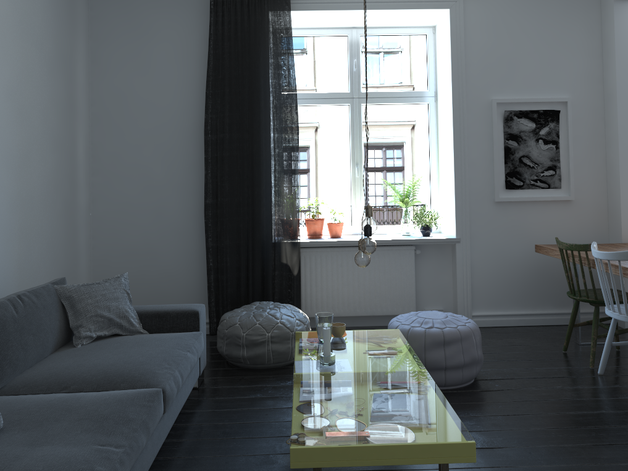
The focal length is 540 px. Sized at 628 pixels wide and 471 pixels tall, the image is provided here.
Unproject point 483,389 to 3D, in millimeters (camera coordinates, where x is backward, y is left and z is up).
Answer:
(-3382, -1016, -914)

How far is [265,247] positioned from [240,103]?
4.00 ft

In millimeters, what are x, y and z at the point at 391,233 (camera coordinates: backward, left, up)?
(-5198, -740, 27)

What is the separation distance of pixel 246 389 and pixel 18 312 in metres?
1.39

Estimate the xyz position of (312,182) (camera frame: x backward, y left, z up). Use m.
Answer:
(-5.14, 0.02, 0.51)

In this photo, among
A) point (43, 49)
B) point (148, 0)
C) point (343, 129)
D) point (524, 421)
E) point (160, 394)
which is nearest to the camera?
point (160, 394)

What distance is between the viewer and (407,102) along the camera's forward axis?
200 inches

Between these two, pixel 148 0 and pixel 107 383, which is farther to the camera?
pixel 148 0

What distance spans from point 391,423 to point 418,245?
5.38 metres

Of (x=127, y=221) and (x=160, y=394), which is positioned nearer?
(x=160, y=394)

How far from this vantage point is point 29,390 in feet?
8.26

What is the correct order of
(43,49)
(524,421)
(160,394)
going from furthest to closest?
(43,49) > (524,421) > (160,394)

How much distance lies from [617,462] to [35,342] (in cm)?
279

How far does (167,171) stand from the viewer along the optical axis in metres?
4.63

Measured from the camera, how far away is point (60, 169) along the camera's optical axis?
4.05 m

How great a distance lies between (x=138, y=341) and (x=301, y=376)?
7.40 metres

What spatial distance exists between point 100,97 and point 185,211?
122 centimetres

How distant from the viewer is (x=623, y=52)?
4417 millimetres

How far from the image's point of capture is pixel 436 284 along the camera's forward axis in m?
4.87

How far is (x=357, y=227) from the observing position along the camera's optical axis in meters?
5.17

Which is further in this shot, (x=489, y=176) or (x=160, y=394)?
(x=489, y=176)

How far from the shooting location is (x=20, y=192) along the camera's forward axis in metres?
3.48

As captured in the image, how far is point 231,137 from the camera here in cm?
446
